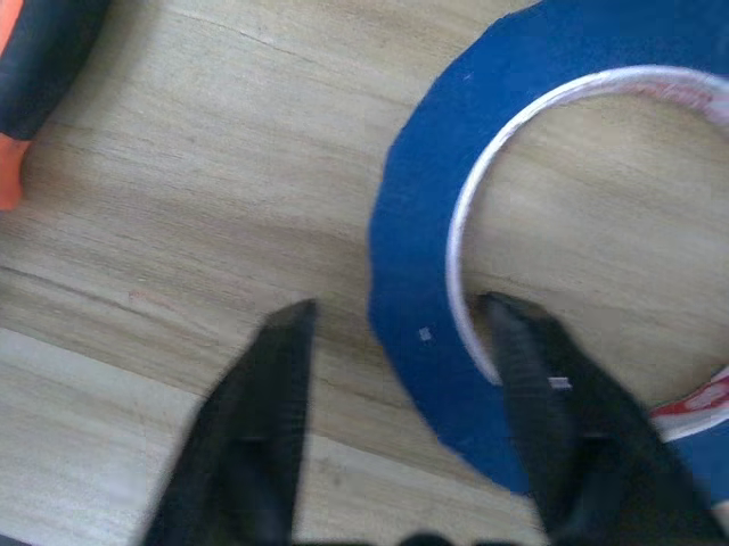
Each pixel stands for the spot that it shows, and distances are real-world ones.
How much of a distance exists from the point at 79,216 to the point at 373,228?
73 mm

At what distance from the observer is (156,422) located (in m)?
0.116

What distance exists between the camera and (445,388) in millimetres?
108

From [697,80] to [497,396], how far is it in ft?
0.282

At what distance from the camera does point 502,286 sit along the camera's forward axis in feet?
0.364

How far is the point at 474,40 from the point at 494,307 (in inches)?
2.52

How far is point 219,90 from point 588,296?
104mm

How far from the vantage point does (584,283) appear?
0.364ft

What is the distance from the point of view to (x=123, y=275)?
0.112m

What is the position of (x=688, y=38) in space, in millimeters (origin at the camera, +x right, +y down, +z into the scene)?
(74, -53, 99)

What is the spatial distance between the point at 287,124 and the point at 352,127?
1.6 cm

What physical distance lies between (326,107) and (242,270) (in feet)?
0.148

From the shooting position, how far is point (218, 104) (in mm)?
109

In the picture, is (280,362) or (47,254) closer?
(280,362)

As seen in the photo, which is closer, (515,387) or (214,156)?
(515,387)

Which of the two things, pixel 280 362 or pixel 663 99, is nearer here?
pixel 280 362

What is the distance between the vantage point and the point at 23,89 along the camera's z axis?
0.304 ft

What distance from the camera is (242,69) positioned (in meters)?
0.108

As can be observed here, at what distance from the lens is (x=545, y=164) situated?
109 mm

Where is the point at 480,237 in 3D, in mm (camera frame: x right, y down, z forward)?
(30, -9, 110)

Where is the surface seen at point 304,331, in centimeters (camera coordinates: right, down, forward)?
(-1.1, 1.2, 9.1)
